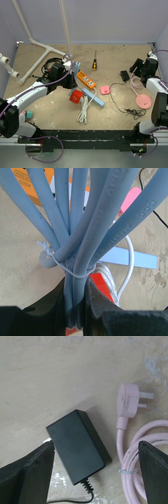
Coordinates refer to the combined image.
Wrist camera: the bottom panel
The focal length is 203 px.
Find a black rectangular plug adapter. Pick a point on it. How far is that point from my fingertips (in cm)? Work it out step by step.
Where the fingertips would meet: at (96, 446), depth ≈ 14.8 cm
Black rectangular plug adapter: at (79, 446), depth ≈ 21.4 cm
Forward = object depth - fingertip depth = 21.4 - 14.8 = 6.6 cm
Right of the fingertips ≈ -1.9 cm
Down from the fingertips ≈ 1.1 cm
Straight-line distance = √(forward² + right² + down²) = √(6.6² + (-1.9)² + 1.1²) = 7.0 cm
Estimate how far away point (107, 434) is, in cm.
24.2
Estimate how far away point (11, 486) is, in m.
0.074
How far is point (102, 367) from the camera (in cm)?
25.1
